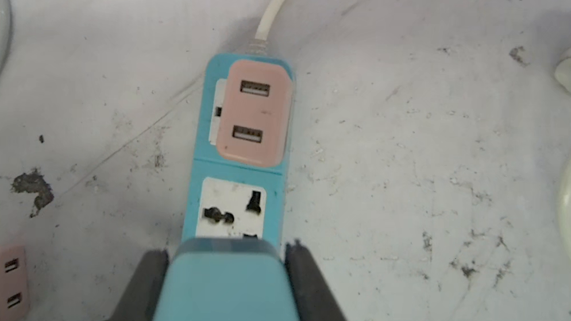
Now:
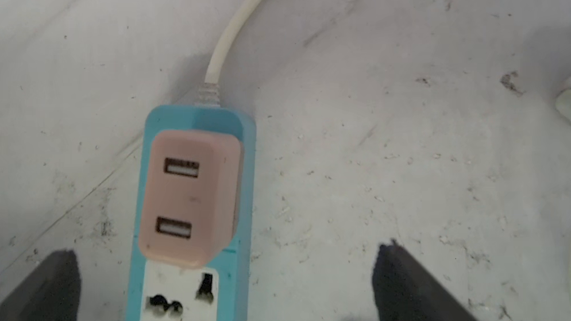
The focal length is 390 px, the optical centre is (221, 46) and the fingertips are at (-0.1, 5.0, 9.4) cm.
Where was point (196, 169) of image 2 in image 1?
[266, 91]
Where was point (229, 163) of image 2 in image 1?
[291, 92]
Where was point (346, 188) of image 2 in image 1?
[372, 136]
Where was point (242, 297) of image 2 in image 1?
[281, 216]
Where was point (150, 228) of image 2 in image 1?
[227, 134]
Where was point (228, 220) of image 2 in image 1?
[283, 142]
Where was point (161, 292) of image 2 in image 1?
[216, 205]
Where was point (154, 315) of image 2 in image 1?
[208, 223]
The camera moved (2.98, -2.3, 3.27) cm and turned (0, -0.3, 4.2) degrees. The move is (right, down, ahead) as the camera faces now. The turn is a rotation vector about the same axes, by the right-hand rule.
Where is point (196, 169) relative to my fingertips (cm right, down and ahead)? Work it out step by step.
Match in image 1: (266, 91)
Lens distortion: small
With the camera's turn undone = (266, 91) rotated by (0, 0.3, -4.2) degrees = (271, 88)
Parallax in y = 88 - 169 = -81 px
Pixels from centre = 88 - 46 = 42 px
Depth = (focal length * move down - pixels from centre * move ahead) / parallax = (390 * (-2.3) - 42 * 3.27) / (-81) = (-897 - 137.34) / (-81) = -1034.34 / (-81) = 12.8 cm
Right of the camera ~ -0.8 cm
Down from the camera ~ 3.8 cm
Offset = (right, down, depth) - fingertips = (-0.8, 3.8, 12.8) - (-0.1, 5.0, 9.4) = (-0.7, -1.2, 3.4) cm
Is that point where the fingertips would close? no
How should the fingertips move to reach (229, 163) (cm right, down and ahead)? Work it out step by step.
Match in image 1: (291, 92)
Lens distortion: small
With the camera's turn undone = (291, 92) rotated by (0, 0.3, -4.2) degrees = (296, 87)
Parallax in y = 87 - 163 = -76 px
Pixels from centre = 87 - 46 = 41 px
Depth = (focal length * move down - pixels from centre * move ahead) / parallax = (390 * (-2.3) - 41 * 3.27) / (-76) = (-897 - 134.07) / (-76) = -1031.07 / (-76) = 13.6 cm
Right of the camera ~ 0.3 cm
Down from the camera ~ 3.8 cm
Offset = (right, down, depth) - fingertips = (0.3, 3.8, 13.6) - (-0.1, 5.0, 9.4) = (0.4, -1.2, 4.2) cm
Is that point where the fingertips would close? no
